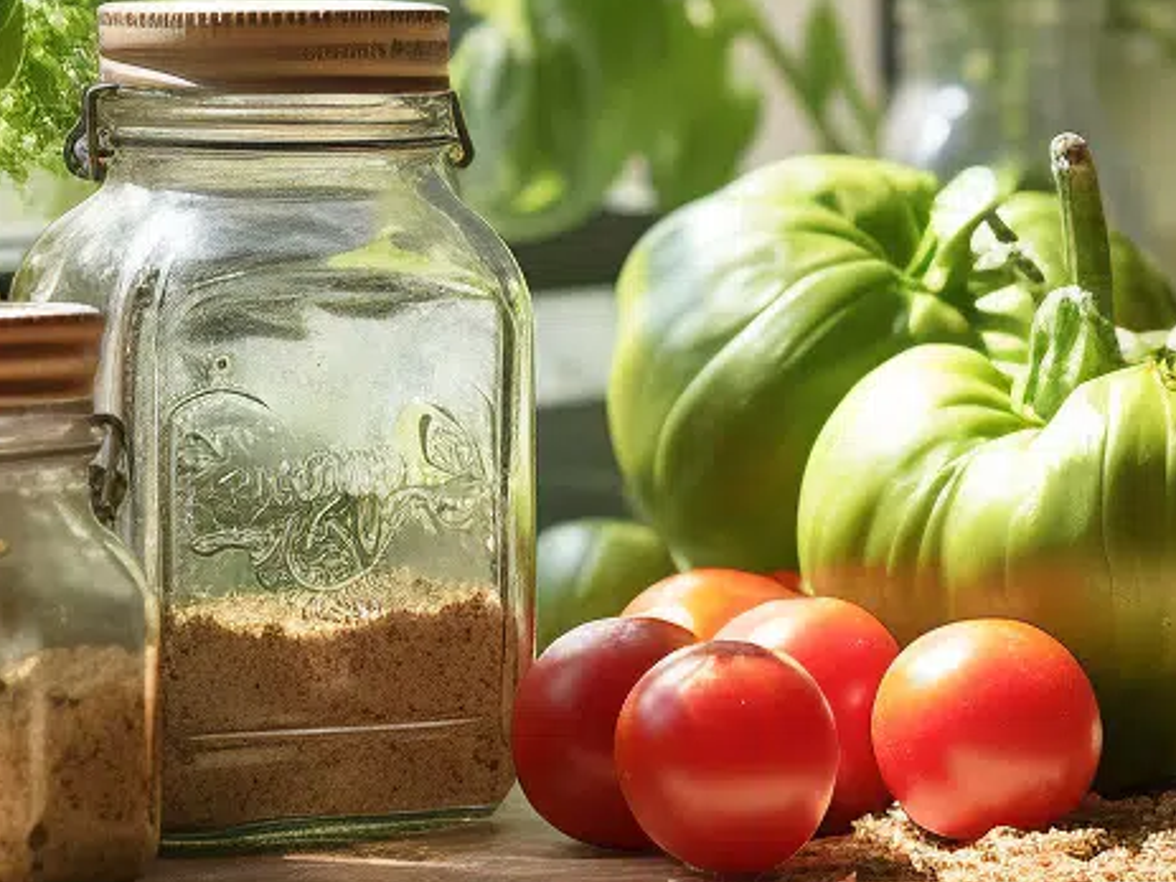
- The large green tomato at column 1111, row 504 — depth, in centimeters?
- ~106.2 cm
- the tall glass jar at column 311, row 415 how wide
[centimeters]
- ~7.4 cm
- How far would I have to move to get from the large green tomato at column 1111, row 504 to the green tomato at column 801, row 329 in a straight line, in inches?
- ~4.1 in
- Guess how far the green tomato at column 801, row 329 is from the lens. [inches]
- ~44.9 in
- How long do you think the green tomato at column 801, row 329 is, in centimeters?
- ~10.0 cm
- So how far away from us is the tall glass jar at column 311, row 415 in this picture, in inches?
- ~41.1 in
